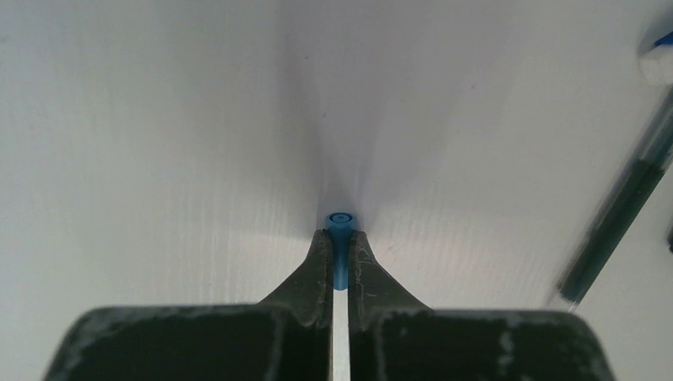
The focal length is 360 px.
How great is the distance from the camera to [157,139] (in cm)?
13.6

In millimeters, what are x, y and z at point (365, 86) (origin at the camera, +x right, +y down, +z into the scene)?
(10, -37, 128)

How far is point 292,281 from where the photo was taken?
0.304 ft

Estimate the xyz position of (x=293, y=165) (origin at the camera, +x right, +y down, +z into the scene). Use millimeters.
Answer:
(-16, -10, 139)

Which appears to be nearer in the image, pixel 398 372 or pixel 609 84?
pixel 398 372

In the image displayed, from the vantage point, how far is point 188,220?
149 mm

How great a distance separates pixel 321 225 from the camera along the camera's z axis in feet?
0.489

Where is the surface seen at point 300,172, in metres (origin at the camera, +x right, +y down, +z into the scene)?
(-0.014, -0.007, 0.141)

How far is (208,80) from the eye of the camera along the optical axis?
0.420 feet

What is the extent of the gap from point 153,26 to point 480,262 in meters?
0.154

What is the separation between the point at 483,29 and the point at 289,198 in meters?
0.092

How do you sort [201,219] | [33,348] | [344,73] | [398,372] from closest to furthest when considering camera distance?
[398,372] → [344,73] → [201,219] → [33,348]

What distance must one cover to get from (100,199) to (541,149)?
174 millimetres

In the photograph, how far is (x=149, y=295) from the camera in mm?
164

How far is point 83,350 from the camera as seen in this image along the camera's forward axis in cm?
3.2

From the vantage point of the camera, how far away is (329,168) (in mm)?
140

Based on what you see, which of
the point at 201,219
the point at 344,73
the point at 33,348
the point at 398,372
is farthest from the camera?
the point at 33,348

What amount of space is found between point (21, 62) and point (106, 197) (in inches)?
2.07

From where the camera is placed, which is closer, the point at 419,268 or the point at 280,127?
the point at 280,127

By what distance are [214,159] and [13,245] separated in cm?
9.7

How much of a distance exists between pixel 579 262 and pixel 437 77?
0.102 m

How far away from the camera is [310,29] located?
0.397 feet
